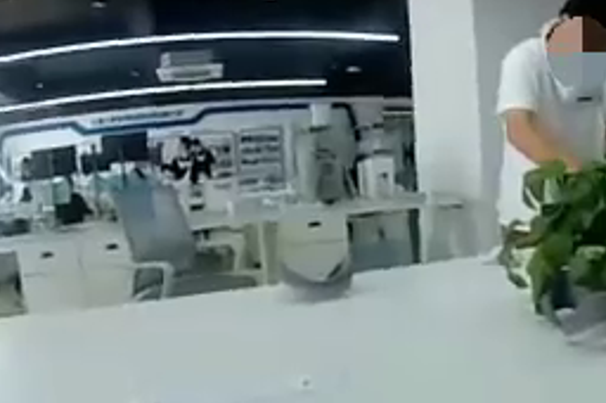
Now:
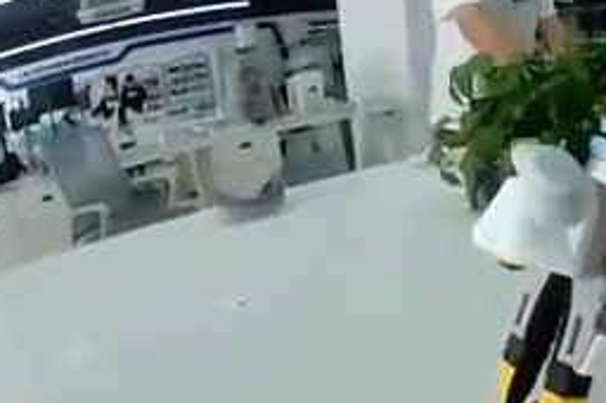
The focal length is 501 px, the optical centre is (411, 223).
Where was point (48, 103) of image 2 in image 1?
[120, 153]
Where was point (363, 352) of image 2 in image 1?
out of view
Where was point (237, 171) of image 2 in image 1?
[305, 250]
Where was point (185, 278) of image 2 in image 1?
[247, 350]
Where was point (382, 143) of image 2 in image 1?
[449, 237]
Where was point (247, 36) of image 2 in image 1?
[322, 115]
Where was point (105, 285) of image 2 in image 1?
[165, 345]
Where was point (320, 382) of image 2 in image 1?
out of view
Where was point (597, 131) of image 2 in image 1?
out of view
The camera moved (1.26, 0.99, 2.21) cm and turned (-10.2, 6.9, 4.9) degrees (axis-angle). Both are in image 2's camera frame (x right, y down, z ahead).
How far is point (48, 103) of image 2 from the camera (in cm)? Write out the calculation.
Same point in image 1: (120, 153)
Lens distortion: too large to triangulate
Depth ≈ 397.3 cm
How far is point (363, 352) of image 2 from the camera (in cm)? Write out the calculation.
Same point in image 1: out of view, so can't triangulate
Depth ≈ 49.1 cm
